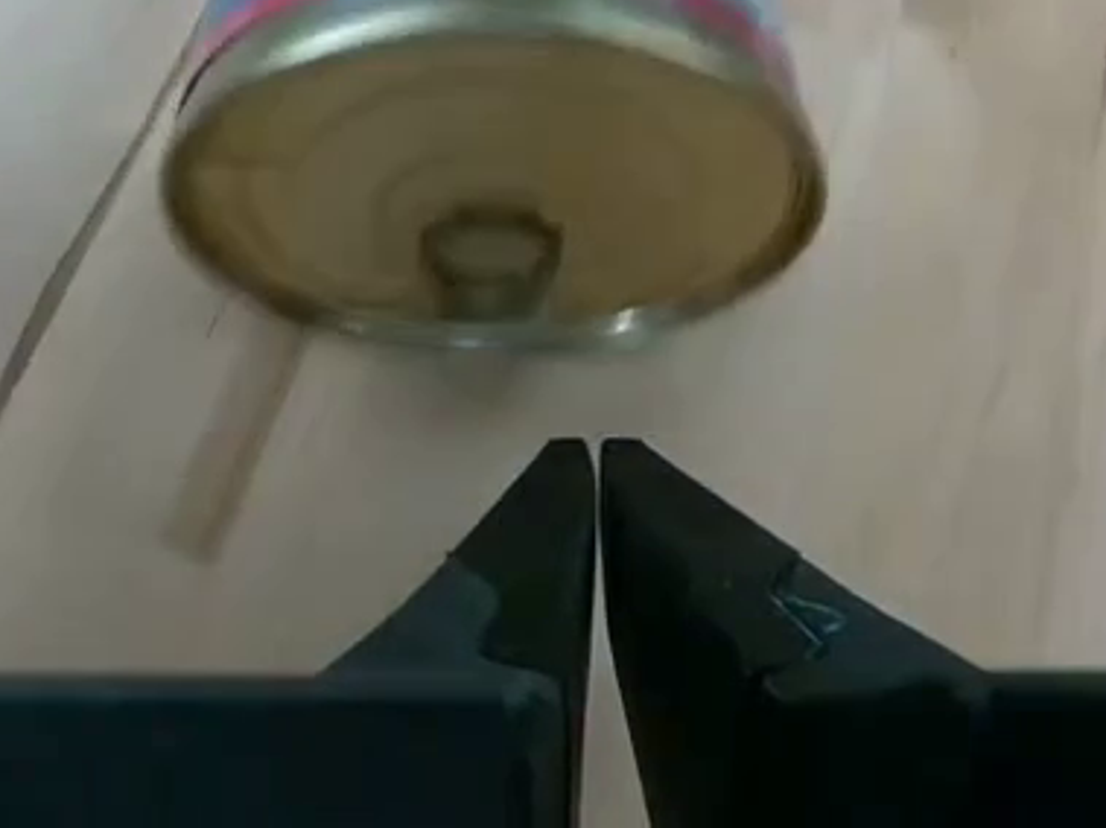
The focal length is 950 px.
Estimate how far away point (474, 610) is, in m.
0.065
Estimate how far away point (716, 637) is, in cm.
6.4
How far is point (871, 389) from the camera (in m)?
0.171
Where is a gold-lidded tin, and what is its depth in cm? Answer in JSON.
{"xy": [491, 161], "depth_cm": 10.7}
